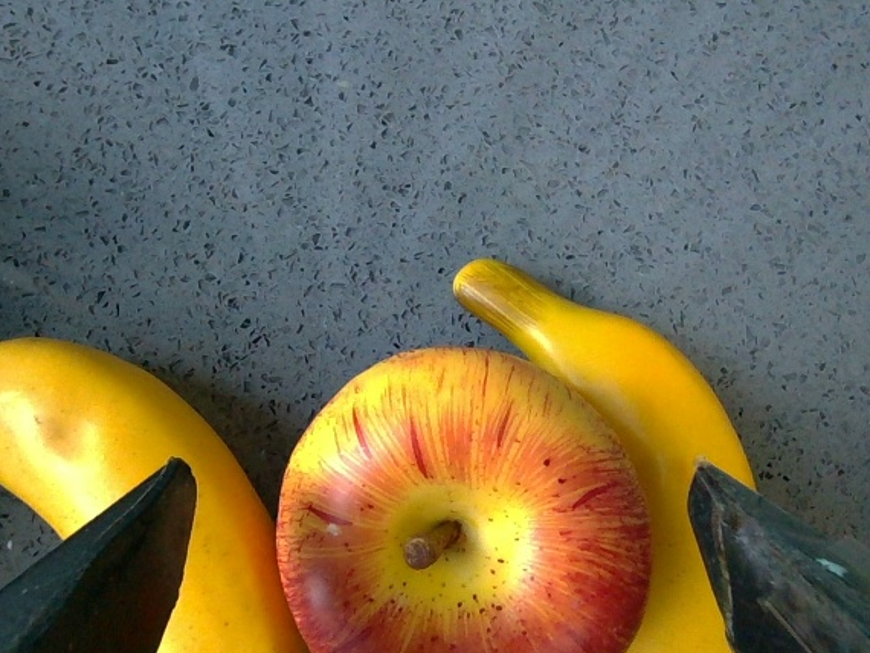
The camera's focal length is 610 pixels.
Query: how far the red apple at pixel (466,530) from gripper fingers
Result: 1.5cm
